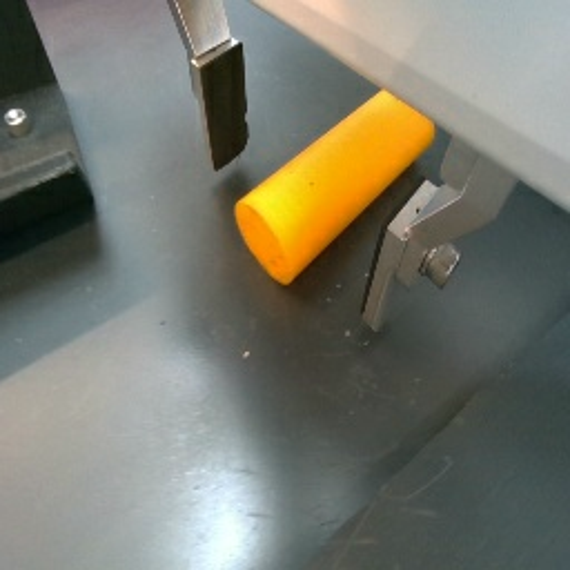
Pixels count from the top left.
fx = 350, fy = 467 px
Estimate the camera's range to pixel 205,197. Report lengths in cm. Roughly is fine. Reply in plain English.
It's 17 centimetres away.
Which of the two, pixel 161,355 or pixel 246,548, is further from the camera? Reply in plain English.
My answer is pixel 161,355.
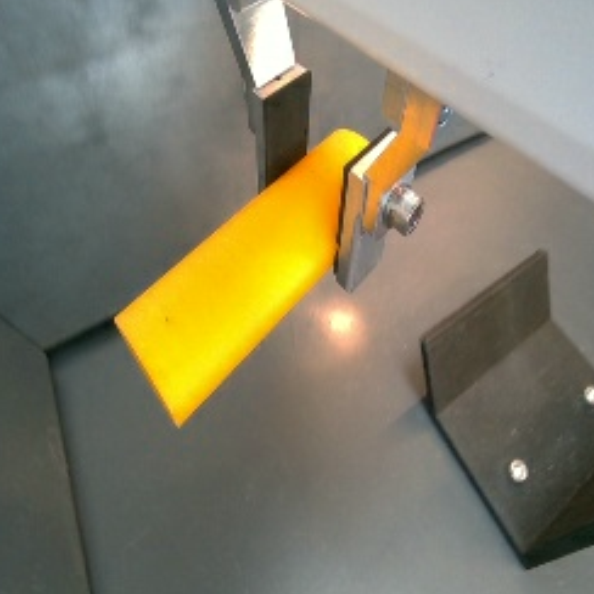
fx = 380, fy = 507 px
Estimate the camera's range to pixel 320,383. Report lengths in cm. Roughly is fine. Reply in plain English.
It's 25 centimetres away.
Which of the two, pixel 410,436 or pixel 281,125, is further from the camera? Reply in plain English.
My answer is pixel 410,436.
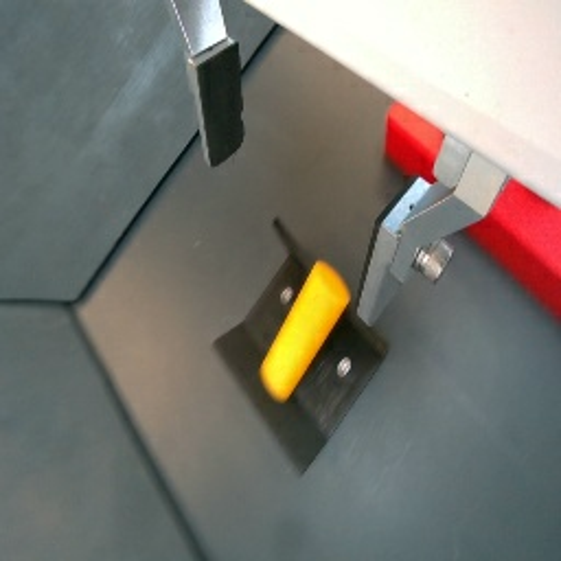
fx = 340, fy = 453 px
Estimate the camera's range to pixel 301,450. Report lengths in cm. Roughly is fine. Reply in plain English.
It's 29 centimetres away.
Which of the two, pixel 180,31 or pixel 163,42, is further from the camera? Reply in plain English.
My answer is pixel 163,42.
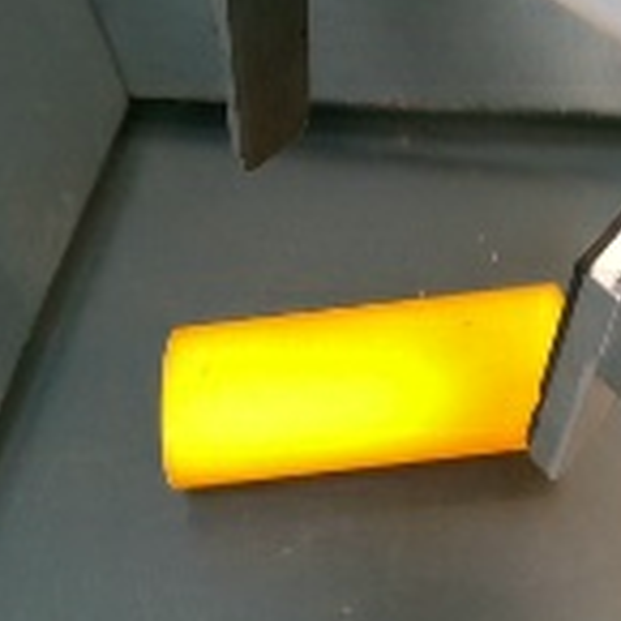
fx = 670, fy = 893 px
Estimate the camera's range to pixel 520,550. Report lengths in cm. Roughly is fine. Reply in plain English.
It's 15 centimetres away.
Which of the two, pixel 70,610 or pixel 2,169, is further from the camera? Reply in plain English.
My answer is pixel 2,169.
